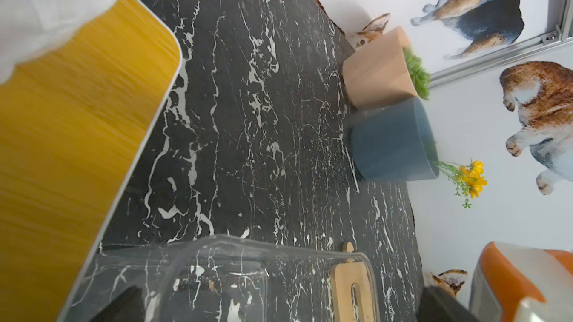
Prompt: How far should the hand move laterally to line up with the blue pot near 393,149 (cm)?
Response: About 17.4 cm to the right.

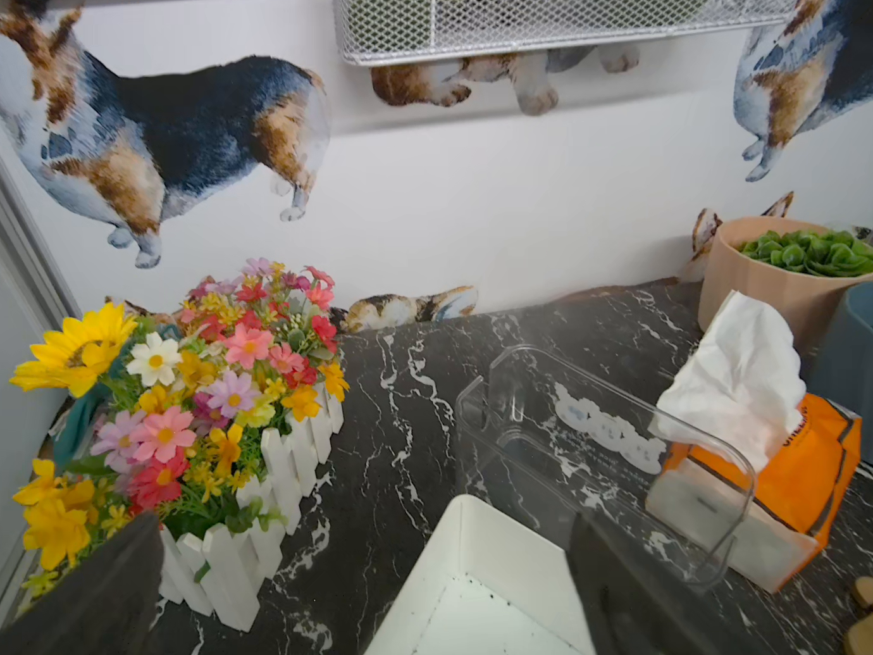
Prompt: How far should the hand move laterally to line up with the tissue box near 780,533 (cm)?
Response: About 29.1 cm to the right.

